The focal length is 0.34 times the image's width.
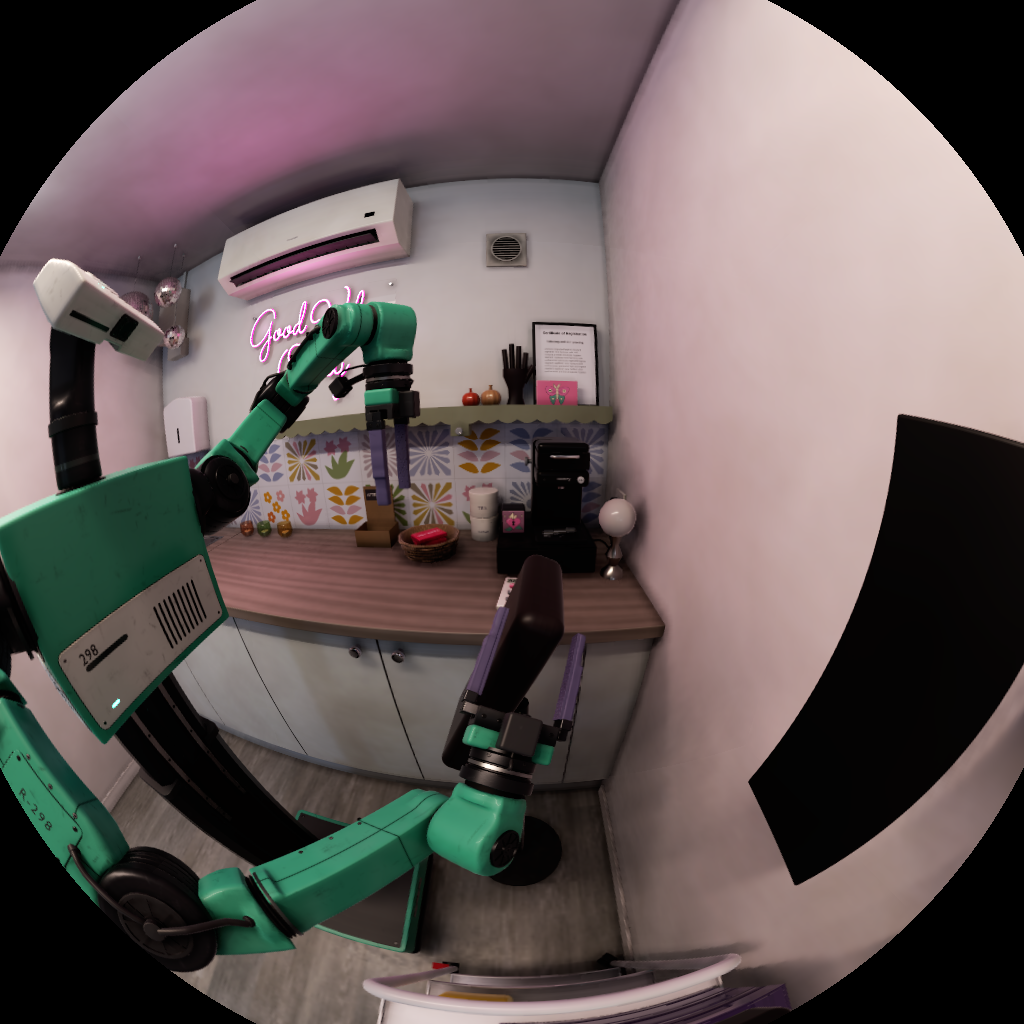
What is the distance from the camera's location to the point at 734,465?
0.438 m

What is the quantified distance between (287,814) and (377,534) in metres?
0.906

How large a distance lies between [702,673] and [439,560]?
2.508 ft

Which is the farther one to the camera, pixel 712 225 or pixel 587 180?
pixel 587 180

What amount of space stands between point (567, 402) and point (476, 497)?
16.55 inches

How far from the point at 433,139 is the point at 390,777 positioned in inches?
89.31

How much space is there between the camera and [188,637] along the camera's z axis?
245 mm

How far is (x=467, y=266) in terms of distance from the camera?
979 mm

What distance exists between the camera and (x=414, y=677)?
2.548 feet

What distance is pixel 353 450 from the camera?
1.176 m

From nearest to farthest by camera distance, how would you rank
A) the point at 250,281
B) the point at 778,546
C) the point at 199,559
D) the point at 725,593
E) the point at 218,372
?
the point at 199,559
the point at 778,546
the point at 725,593
the point at 250,281
the point at 218,372

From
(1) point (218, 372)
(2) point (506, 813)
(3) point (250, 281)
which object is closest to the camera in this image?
(2) point (506, 813)

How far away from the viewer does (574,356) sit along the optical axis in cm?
103.9

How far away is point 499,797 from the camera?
0.221m

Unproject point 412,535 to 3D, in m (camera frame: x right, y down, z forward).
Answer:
(-0.308, 0.073, 1.037)

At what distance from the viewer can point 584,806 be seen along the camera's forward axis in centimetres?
95.1

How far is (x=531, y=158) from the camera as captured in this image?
0.727 m

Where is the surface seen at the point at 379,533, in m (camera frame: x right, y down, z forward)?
(-0.440, 0.071, 1.088)

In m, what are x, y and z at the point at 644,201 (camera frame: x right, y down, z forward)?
(0.327, -0.767, 0.561)

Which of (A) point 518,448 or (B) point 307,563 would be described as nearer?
(B) point 307,563

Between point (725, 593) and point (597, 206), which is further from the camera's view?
point (597, 206)

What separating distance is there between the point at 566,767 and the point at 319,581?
0.974m

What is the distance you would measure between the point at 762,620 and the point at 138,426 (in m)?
2.313
